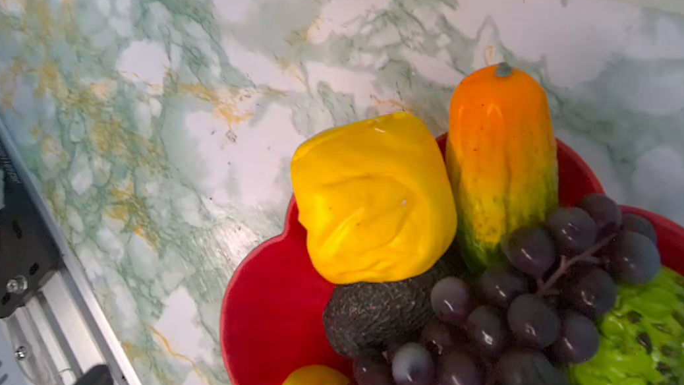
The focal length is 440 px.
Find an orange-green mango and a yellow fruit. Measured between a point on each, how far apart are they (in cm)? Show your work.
Orange-green mango: pixel (499, 161), depth ≈ 17.6 cm
Yellow fruit: pixel (374, 195), depth ≈ 17.8 cm
Offset across the image ≈ 5.1 cm
Depth offset = 17.8 - 17.6 = 0.2 cm
Straight-line distance = sqrt(offset across the image^2 + depth offset^2) = sqrt(5.1^2 + 0.2^2) = 5.1 cm
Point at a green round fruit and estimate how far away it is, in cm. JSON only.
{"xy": [654, 358], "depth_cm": 16.6}
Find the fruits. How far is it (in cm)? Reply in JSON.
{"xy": [469, 298], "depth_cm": 18.7}
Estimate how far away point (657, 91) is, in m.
0.24
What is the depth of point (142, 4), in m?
0.36
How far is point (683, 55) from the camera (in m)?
0.24
